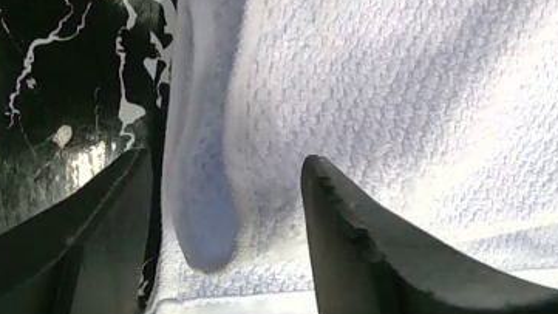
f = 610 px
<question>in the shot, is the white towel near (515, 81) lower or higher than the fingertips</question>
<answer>higher</answer>
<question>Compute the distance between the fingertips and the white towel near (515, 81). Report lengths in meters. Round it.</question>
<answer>0.10 m</answer>
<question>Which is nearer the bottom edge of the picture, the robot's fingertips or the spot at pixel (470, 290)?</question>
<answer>the spot at pixel (470, 290)</answer>
